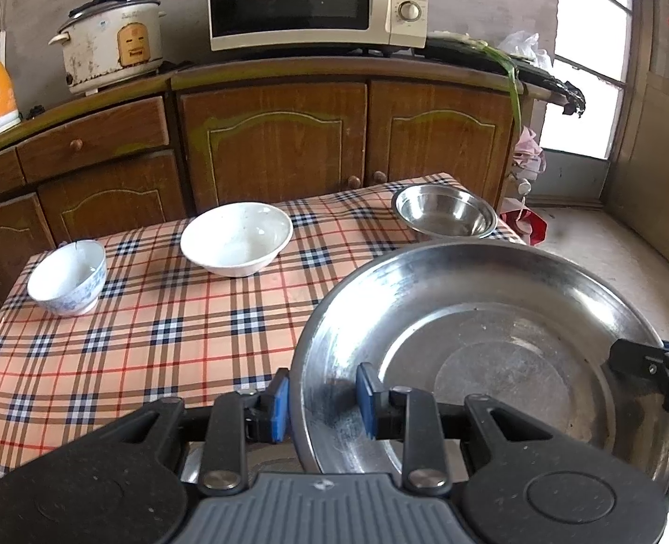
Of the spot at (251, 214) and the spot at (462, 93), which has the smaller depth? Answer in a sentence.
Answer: Between the spot at (251, 214) and the spot at (462, 93), the one closer to the camera is the spot at (251, 214).
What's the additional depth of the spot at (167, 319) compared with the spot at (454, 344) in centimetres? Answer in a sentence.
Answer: Depth-wise, the spot at (167, 319) exceeds the spot at (454, 344) by 21.3 cm.
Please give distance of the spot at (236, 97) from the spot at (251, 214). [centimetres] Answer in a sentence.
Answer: Measured point to point, the spot at (236, 97) and the spot at (251, 214) are 27.6 cm apart.
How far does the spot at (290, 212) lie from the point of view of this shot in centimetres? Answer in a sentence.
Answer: The depth of the spot at (290, 212) is 59.8 cm.
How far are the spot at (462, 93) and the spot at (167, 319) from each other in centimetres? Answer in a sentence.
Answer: In the real scene, the spot at (462, 93) and the spot at (167, 319) are separated by 72.8 cm, point to point.
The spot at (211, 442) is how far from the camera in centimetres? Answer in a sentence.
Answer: Measured from the camera, the spot at (211, 442) is 7.1 cm away.
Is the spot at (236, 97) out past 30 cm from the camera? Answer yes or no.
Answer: Yes.
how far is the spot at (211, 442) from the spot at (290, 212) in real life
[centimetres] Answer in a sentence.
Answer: From the spot at (290, 212) to the spot at (211, 442) it is 54.8 cm.
